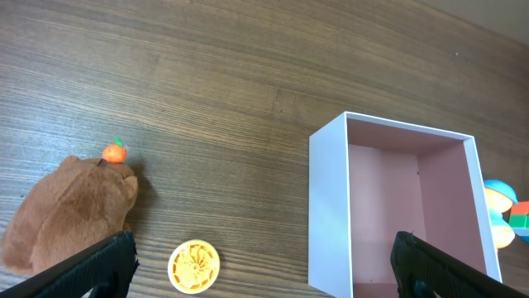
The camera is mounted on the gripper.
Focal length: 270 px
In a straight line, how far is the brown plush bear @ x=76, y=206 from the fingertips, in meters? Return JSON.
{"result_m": 0.185}
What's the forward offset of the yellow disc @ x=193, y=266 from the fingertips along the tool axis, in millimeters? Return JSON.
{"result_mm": 120}
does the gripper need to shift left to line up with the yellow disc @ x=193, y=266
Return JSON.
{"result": true}
